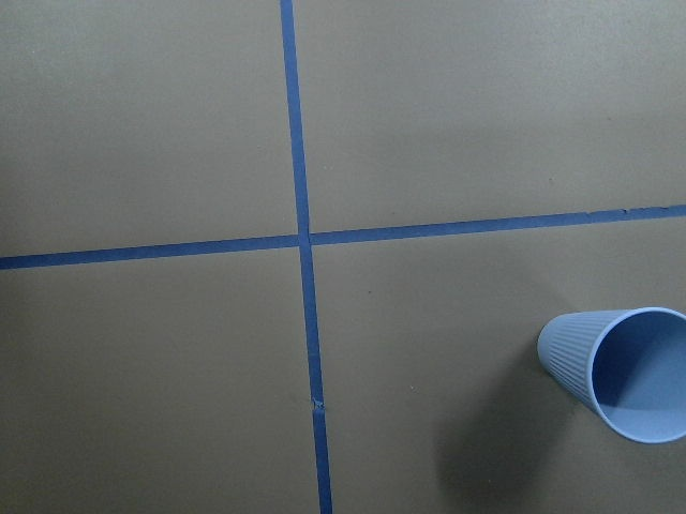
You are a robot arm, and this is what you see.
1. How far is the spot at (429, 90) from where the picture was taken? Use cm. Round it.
About 41 cm.
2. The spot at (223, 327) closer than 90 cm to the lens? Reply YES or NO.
YES.
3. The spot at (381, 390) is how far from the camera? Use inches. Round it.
About 16 in.
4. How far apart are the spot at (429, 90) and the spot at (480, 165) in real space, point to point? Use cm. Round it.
About 7 cm.
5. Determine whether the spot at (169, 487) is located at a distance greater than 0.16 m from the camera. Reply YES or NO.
YES.
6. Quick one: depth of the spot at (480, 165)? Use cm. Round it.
About 41 cm.
